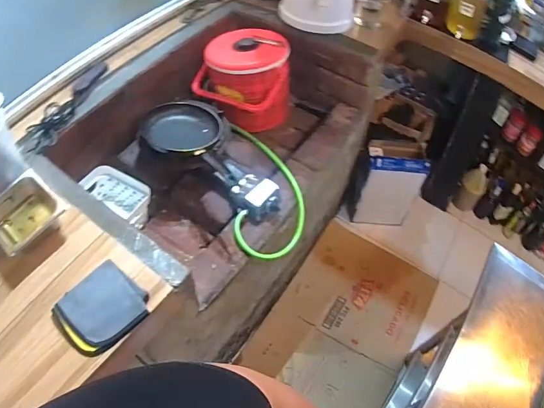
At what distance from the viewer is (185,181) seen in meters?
1.186

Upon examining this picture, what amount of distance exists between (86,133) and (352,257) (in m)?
1.272

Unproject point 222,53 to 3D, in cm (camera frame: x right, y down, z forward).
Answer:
(-15.4, -49.4, 123.8)

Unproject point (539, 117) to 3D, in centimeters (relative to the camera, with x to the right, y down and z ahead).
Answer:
(124.1, -38.8, 148.5)

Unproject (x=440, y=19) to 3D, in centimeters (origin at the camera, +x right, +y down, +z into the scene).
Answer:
(68.4, -71.2, 134.1)

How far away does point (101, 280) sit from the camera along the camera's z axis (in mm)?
699

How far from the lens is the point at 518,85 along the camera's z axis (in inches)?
52.34

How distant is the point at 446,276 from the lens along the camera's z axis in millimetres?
1737

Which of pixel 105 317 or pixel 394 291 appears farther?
pixel 394 291

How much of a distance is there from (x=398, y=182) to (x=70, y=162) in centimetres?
135.9

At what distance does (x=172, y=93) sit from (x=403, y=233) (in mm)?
1281

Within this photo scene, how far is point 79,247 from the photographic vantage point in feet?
2.414

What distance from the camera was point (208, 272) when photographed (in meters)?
0.993

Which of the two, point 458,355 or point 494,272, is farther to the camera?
point 494,272

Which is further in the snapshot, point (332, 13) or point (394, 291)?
point (394, 291)

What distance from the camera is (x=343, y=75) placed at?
130.1 centimetres

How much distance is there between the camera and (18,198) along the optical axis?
0.773m

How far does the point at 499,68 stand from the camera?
131.0cm

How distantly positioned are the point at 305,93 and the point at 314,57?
0.173 metres

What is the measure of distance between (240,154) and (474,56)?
0.987 meters

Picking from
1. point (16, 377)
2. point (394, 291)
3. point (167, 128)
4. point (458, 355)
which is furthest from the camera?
point (394, 291)

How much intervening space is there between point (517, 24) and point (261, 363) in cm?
180.9

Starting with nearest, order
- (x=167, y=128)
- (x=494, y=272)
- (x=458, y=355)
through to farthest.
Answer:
(x=458, y=355) < (x=494, y=272) < (x=167, y=128)
